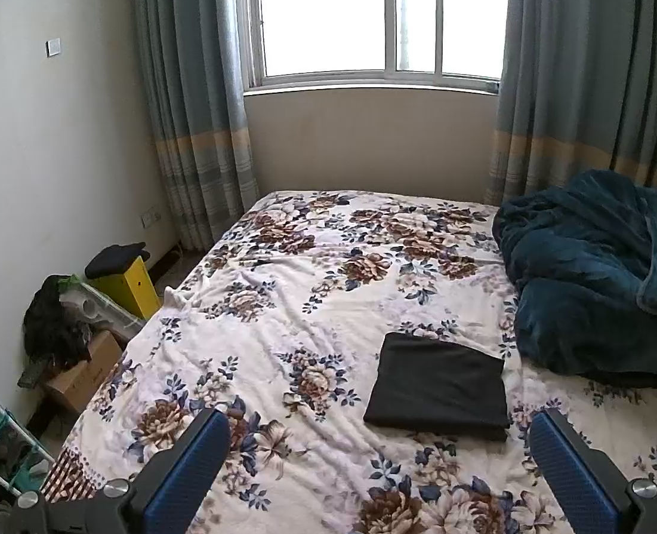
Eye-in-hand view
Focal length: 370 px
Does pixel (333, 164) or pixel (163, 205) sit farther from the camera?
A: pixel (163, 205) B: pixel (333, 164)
A
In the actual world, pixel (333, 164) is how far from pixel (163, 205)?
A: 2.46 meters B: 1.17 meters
B
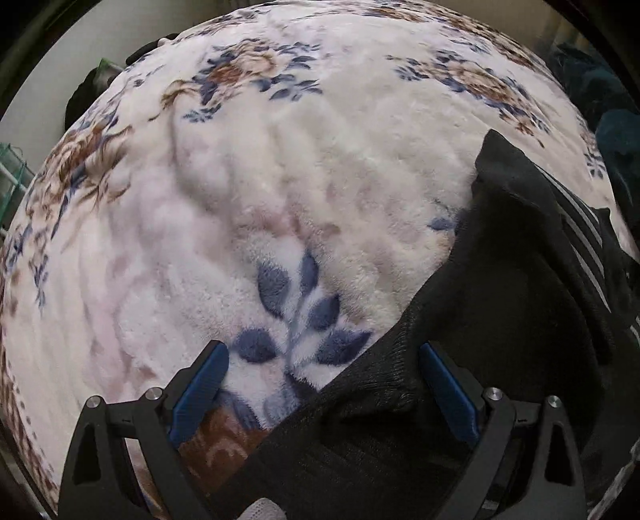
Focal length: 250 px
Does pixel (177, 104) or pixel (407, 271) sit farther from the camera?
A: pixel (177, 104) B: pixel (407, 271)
A
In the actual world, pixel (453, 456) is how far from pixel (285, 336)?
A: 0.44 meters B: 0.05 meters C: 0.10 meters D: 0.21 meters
C
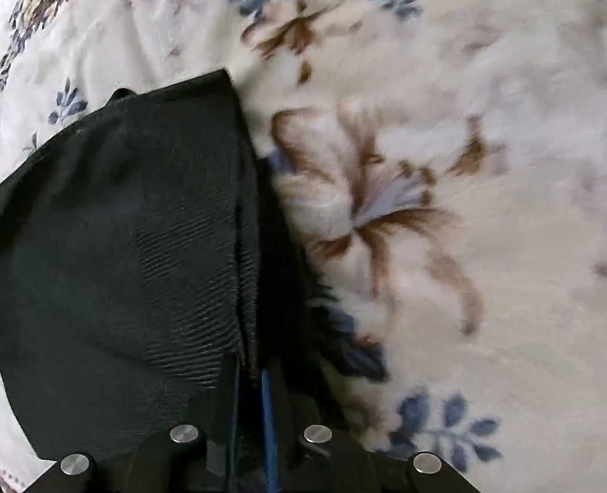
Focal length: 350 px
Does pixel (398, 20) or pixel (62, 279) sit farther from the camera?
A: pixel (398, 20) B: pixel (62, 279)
B
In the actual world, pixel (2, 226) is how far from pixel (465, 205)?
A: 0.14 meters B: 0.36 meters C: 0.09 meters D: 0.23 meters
B
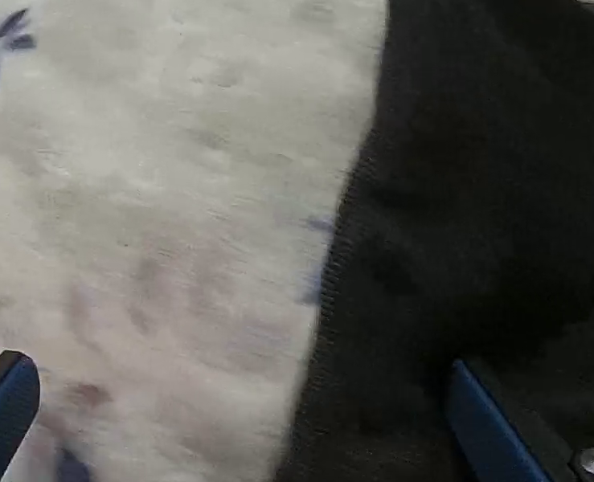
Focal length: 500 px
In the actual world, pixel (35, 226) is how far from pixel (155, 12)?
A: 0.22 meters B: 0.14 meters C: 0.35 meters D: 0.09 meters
D
